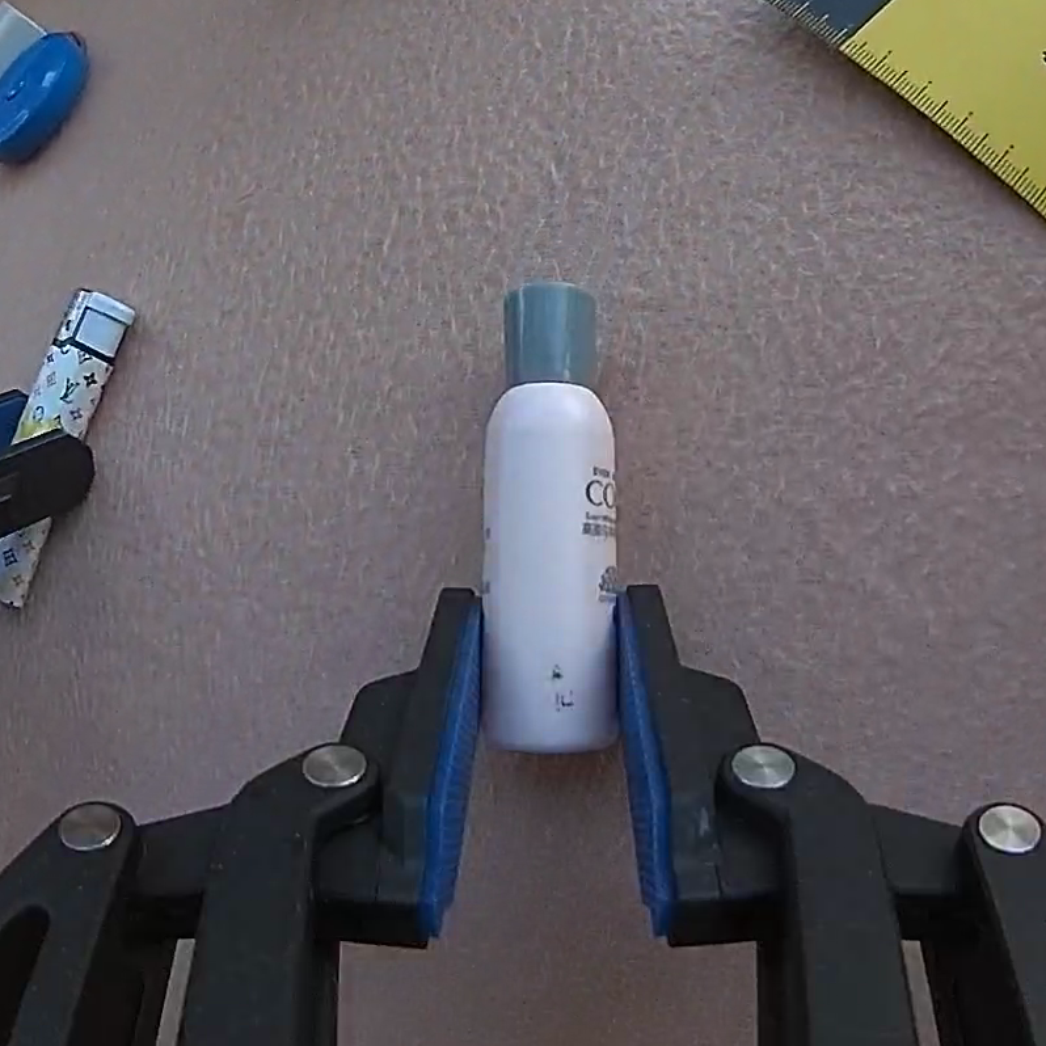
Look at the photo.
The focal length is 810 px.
1. If someone said the lighter is to the right of the grey cap at (x=549, y=336) in this photo, would they be right?
No.
2. If this photo were rotated 90 degrees clockwise, would the grey cap at (x=549, y=336) be below or above the lighter?
Below.
